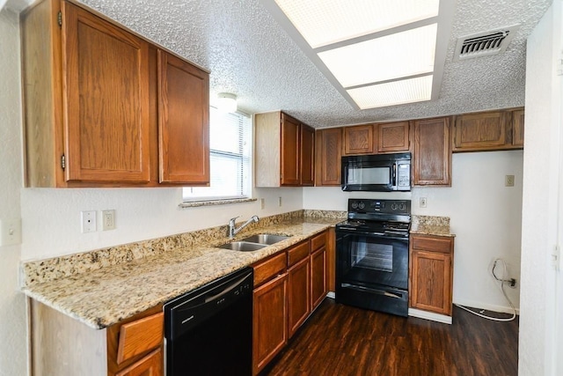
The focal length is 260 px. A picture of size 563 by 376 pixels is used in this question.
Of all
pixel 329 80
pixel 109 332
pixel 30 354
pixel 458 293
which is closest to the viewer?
pixel 109 332

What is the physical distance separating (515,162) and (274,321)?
293cm

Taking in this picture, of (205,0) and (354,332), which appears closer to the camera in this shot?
(205,0)

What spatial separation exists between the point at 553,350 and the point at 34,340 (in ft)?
7.53

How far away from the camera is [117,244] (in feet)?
5.09

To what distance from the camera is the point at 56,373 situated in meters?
1.17

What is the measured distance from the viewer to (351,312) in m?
2.86

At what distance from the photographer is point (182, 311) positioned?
1.17 metres

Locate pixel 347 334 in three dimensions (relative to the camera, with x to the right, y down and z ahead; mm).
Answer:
(606, 1351, 2434)

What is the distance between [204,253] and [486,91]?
251 centimetres

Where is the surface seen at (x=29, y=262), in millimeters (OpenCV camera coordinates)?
(-1156, 343, 1207)

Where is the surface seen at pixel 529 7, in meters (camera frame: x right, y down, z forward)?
(1.07, -0.78, 1.13)

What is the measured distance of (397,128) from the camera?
3.05 m

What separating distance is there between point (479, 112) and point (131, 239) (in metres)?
3.31

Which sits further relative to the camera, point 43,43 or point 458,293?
point 458,293

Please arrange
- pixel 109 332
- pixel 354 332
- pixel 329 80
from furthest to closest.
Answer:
pixel 354 332, pixel 329 80, pixel 109 332

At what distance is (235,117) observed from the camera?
2.66 metres

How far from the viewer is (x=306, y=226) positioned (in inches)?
116

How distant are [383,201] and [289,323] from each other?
1.87 meters

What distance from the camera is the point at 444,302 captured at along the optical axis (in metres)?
2.58

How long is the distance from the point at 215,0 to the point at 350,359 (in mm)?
2485

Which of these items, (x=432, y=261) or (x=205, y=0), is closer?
(x=205, y=0)

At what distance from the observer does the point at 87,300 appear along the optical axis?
1.05 metres
